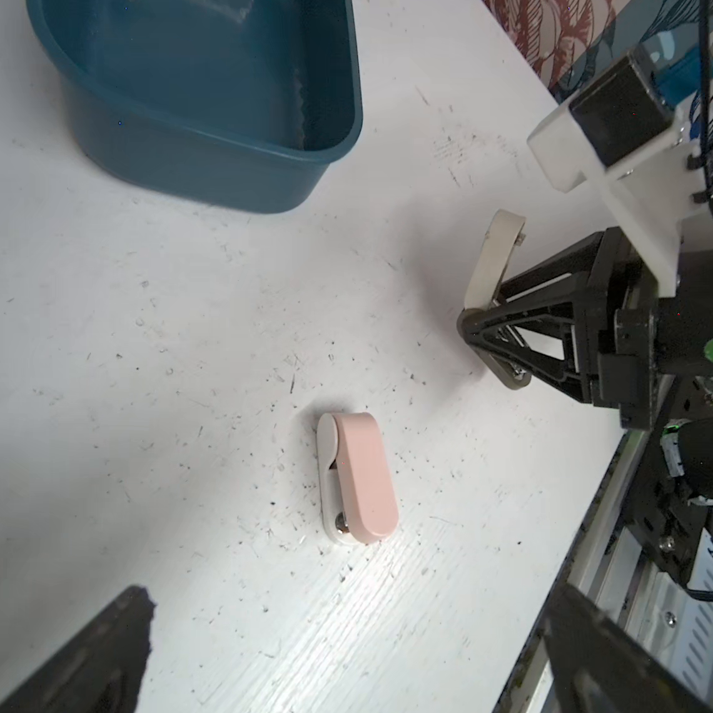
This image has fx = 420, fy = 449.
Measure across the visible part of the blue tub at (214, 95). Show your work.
Actual size: about 15.4 cm
Opposite edges: (65, 105), (361, 105)
Size in the image = 361 - 65 = 296 px
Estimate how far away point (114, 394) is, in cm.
20.7
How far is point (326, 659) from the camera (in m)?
0.210
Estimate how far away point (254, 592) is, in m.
0.206
